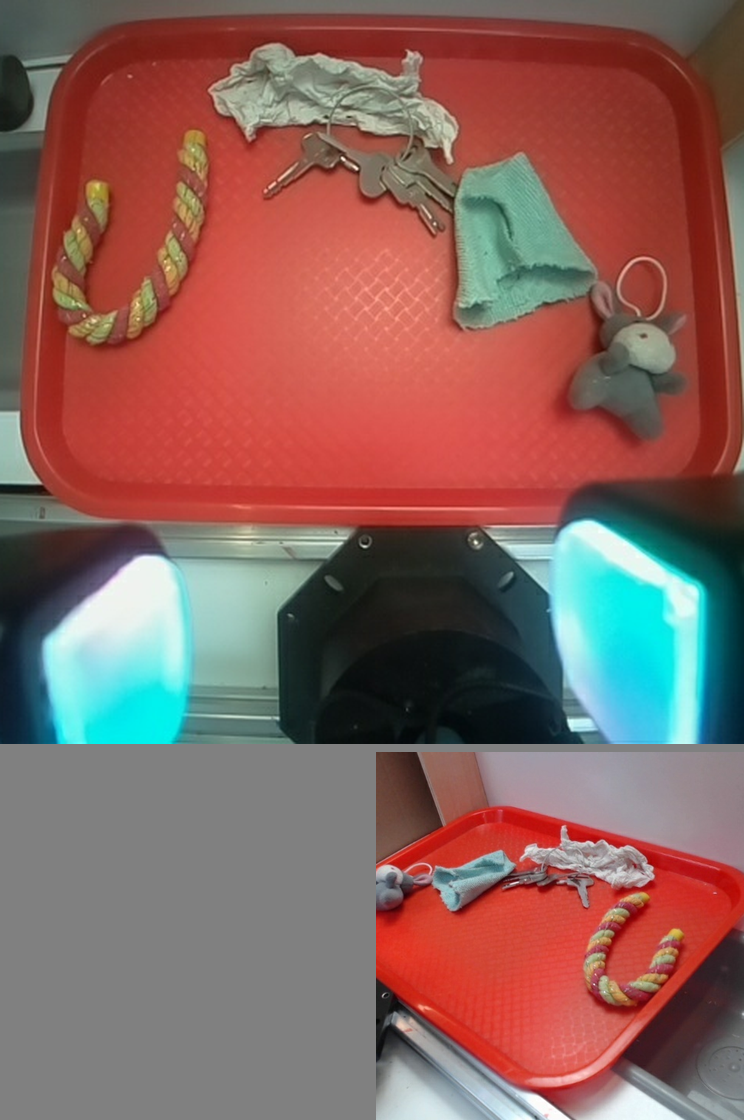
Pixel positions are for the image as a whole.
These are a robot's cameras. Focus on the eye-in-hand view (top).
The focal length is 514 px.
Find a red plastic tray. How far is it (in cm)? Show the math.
Pixel: (369, 449)
Endpoints: (33, 270), (730, 270)
Size in pixels = 730 − 33 = 697 px
Physical size ≈ 40.2 cm
Distance from the camera = focal length × physical size / size in pixels = 514 × 40.2 / 697 = 29.6 cm
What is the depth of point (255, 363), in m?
0.29
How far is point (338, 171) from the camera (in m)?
0.30
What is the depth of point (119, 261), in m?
0.29
